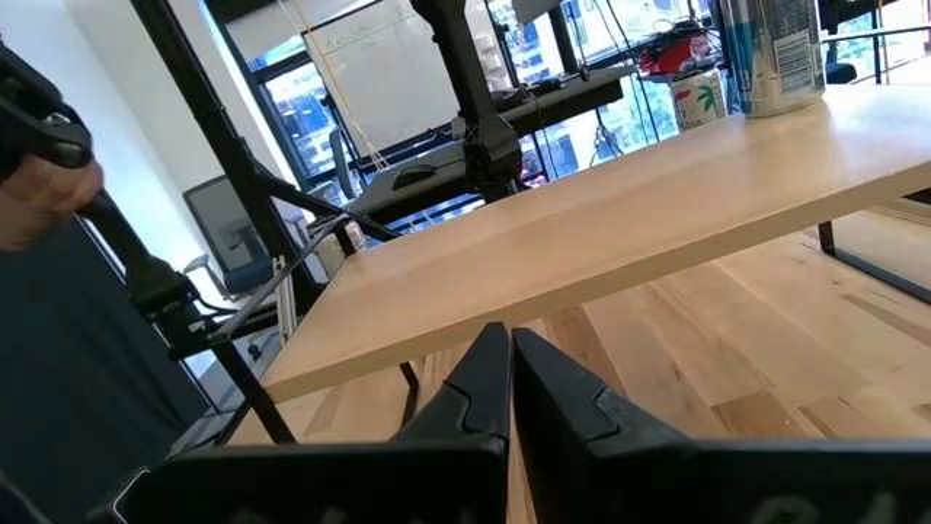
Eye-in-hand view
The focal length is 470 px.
### Question for the scene: gripper goes 300 mm ahead in its facing direction — is the can at pixel 771,26 still beyond it? Reply YES or NO.
NO

### The gripper must shift which way to line up with the can at pixel 771,26, left or right? Reply in plain English.
The side of the gripper that the can at pixel 771,26 is on is the right.

